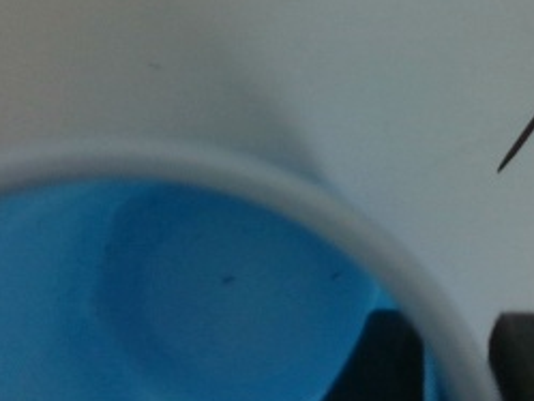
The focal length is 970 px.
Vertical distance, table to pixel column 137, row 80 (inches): 0.0
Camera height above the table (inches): 6.5
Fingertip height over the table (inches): 2.2
